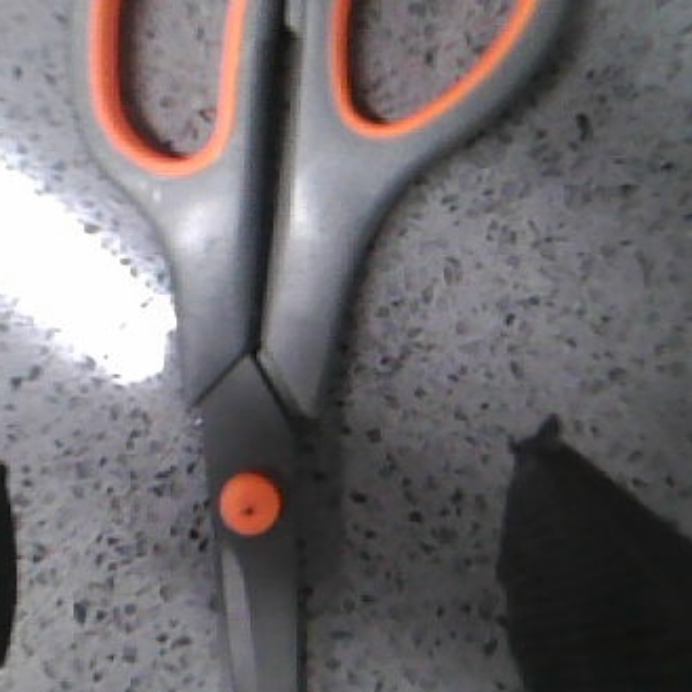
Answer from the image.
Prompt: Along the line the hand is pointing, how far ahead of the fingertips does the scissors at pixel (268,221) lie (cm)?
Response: 5.9

